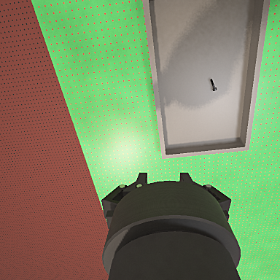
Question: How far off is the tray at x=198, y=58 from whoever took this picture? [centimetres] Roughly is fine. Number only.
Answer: 21

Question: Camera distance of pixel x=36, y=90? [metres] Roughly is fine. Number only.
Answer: 1.24

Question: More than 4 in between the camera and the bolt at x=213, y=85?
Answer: Yes.

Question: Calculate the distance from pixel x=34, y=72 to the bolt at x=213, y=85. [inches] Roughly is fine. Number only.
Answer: 53

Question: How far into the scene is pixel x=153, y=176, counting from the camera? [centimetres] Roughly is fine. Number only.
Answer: 30

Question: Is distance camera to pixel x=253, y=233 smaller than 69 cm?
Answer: Yes.

